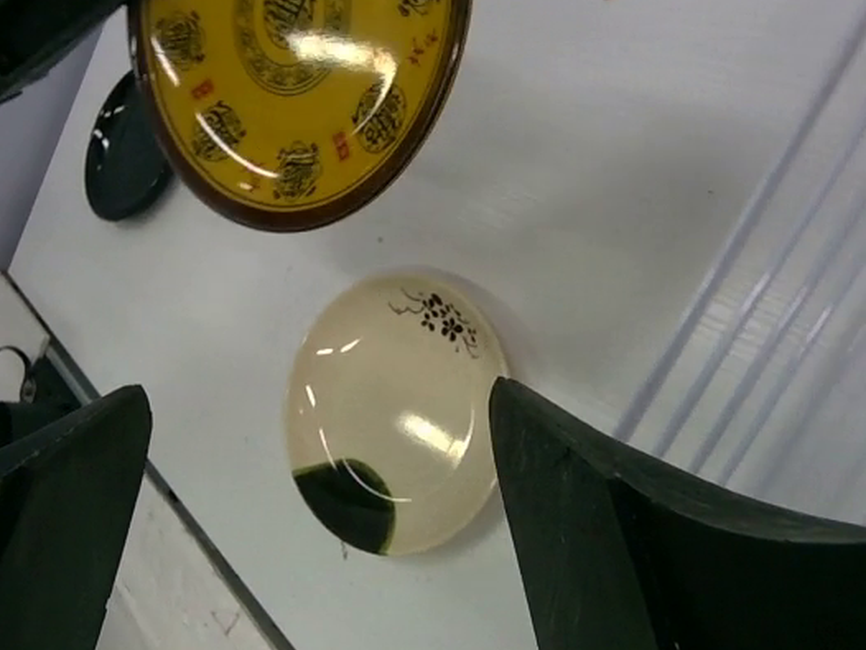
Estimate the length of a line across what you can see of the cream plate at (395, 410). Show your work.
Physical span ≈ 15.2 cm
Edges: (382, 555), (406, 273)
Span in pixels = √((406 - 382)² + (555 - 273)²) = 283 px
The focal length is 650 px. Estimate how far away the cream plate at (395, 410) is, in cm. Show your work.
Depth = focal length · physical span / span in pixels = 650 · 15.2 / 283 = 34.9 cm
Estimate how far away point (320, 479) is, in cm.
38.2
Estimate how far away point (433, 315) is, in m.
0.36
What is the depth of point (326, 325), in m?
0.40
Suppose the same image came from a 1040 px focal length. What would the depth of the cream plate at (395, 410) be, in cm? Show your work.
Depth = focal length · physical span / span in pixels = 1040 · 15.2 / 283 = 55.9 cm
